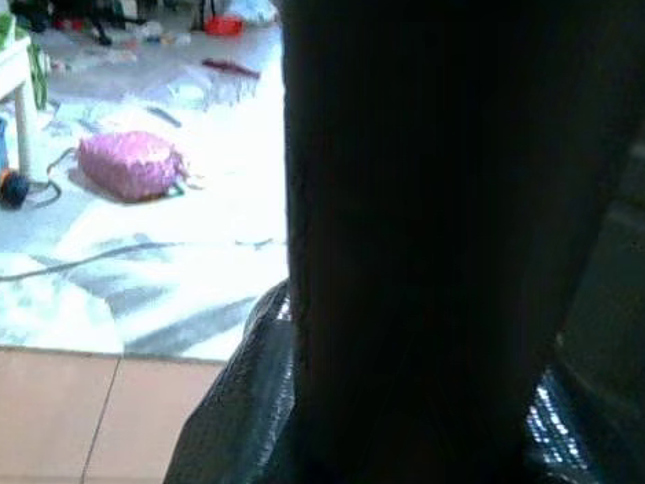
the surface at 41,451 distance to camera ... 37.3 in
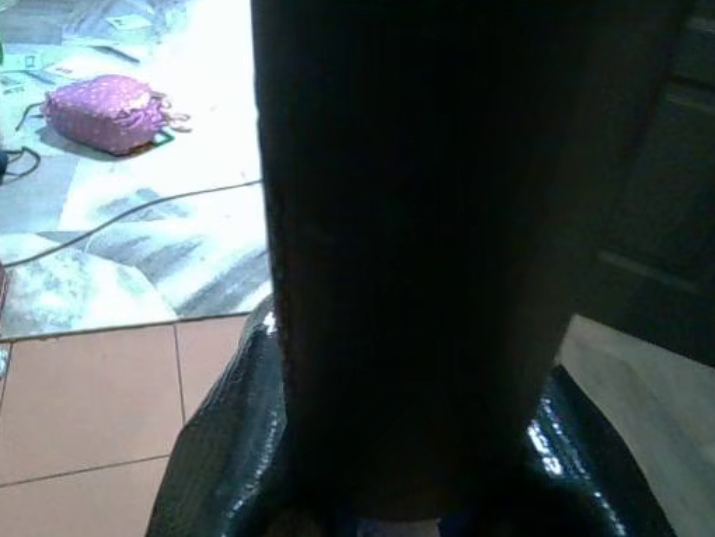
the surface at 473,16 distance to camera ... 1.9 in
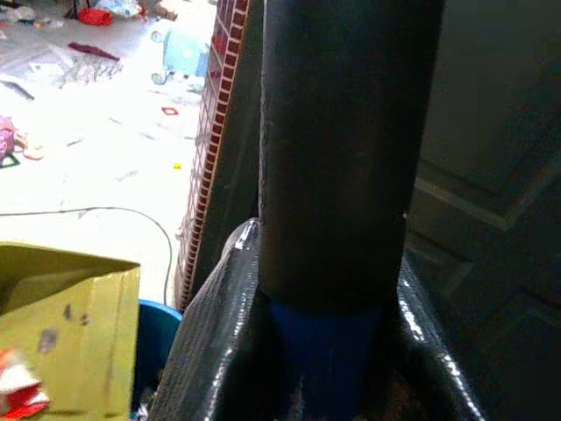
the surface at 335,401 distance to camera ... 2.5 in
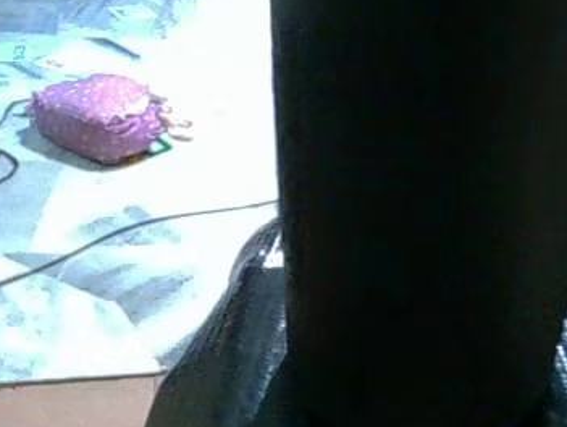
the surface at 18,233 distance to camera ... 52.5 in
